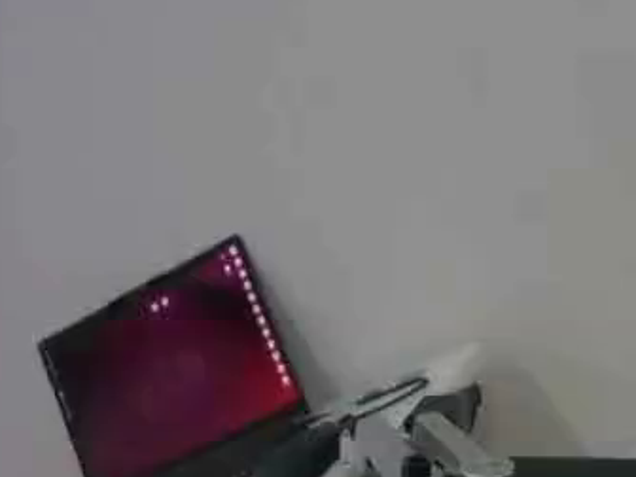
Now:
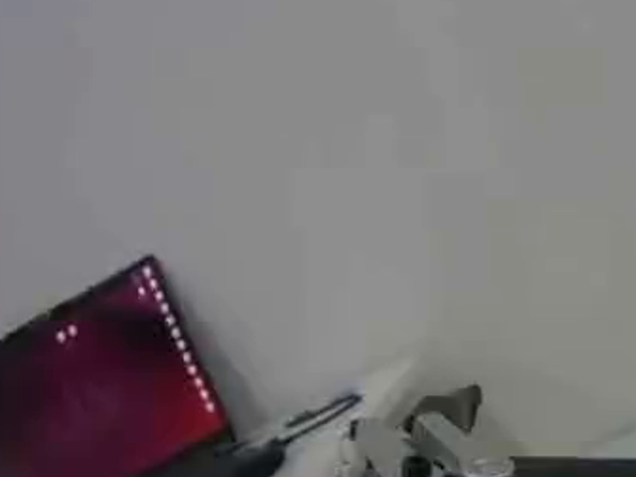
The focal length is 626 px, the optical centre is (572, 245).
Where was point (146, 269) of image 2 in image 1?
[232, 248]
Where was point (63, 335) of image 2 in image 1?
[156, 306]
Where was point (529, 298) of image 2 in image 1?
[592, 292]
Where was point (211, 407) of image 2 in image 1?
[287, 381]
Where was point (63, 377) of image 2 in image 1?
[156, 345]
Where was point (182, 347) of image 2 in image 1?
[262, 323]
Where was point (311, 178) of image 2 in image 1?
[388, 168]
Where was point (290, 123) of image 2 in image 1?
[371, 115]
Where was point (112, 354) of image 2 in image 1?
[200, 327]
